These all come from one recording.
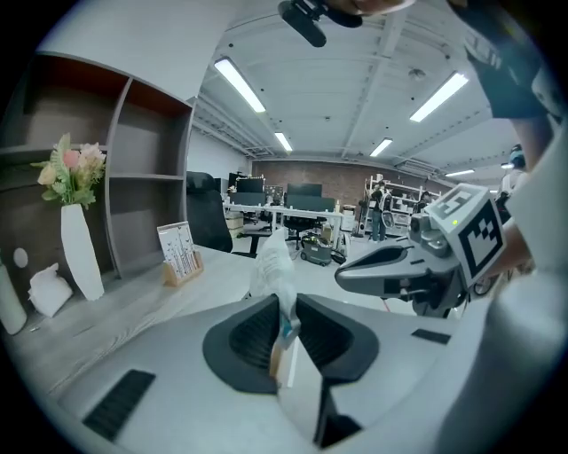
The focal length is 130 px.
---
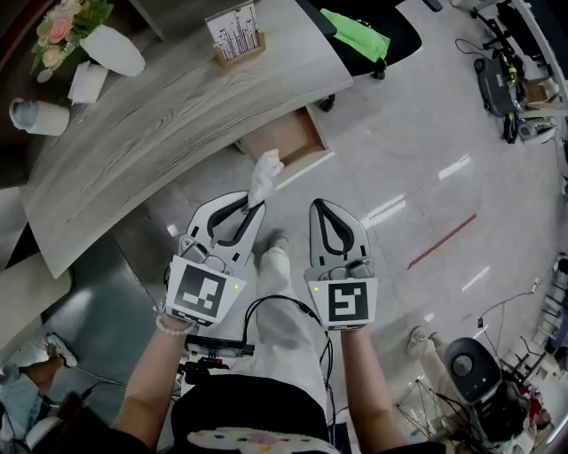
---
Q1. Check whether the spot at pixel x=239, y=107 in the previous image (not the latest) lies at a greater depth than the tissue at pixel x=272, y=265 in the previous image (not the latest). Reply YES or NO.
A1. YES

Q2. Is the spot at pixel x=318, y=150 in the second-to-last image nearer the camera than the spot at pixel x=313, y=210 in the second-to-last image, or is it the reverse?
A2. spot at pixel x=313, y=210 in the second-to-last image

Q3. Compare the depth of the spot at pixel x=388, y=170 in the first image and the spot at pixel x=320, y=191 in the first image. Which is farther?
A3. spot at pixel x=388, y=170 in the first image

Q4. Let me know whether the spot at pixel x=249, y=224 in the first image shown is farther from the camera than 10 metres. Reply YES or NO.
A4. NO

